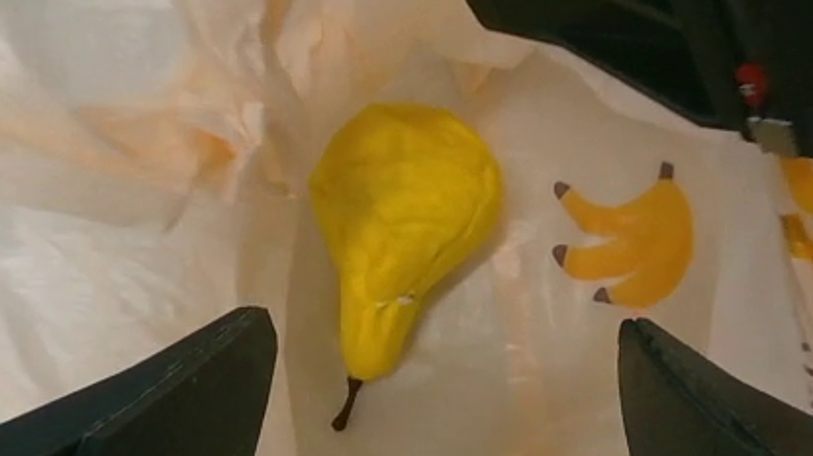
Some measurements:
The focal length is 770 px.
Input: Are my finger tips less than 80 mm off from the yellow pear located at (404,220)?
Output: No.
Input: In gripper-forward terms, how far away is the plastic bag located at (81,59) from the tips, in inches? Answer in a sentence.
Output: Depth-wise, along the approach, the plastic bag located at (81,59) lies in front of the fingers by 5.5 in.
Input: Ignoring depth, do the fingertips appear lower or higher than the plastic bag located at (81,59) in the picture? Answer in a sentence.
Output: The fingertips are lower in the picture.
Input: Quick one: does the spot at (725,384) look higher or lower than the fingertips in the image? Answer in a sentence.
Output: The spot at (725,384) is lower in the image.
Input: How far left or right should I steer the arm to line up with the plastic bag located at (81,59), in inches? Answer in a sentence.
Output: The lateral offset of the plastic bag located at (81,59) from the gripper fingertips is 5.3 in to the left.
